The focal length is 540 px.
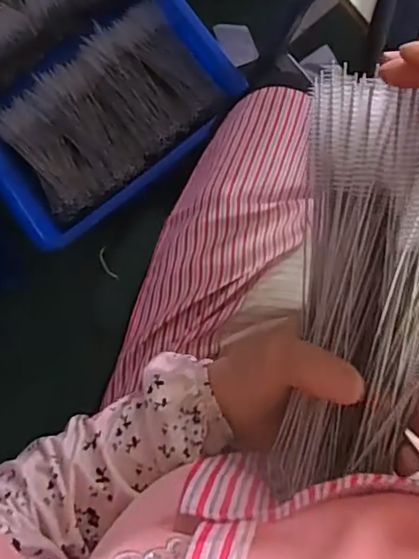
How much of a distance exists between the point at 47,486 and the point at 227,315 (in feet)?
0.706

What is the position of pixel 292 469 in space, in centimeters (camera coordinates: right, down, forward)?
(4.3, 9.4, 30.5)

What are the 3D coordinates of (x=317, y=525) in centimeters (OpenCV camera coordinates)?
(4.6, 10.0, 25.6)

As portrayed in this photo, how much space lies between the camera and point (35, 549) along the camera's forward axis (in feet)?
1.071

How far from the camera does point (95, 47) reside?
86.7 cm

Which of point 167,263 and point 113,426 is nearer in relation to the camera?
point 113,426

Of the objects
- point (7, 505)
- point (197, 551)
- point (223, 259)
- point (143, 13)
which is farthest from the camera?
point (143, 13)

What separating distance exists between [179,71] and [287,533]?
0.772 metres

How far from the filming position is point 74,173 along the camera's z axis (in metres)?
0.919

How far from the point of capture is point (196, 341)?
0.502 meters

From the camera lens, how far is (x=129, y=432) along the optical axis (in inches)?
14.00

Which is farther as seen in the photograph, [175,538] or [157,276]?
[157,276]

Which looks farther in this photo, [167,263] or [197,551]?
[167,263]

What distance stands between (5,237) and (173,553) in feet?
3.444

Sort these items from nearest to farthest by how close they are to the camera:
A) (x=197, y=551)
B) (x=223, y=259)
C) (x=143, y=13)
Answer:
(x=197, y=551) → (x=223, y=259) → (x=143, y=13)

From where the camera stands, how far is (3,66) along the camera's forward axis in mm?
908

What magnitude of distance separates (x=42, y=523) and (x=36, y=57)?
0.873 meters

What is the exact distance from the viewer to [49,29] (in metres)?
0.888

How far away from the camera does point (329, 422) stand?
302 millimetres

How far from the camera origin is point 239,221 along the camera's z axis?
1.745ft

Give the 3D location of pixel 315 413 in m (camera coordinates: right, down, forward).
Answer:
(0.056, 0.066, 0.304)

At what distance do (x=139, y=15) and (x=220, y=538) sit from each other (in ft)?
2.693

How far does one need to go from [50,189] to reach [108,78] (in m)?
0.218
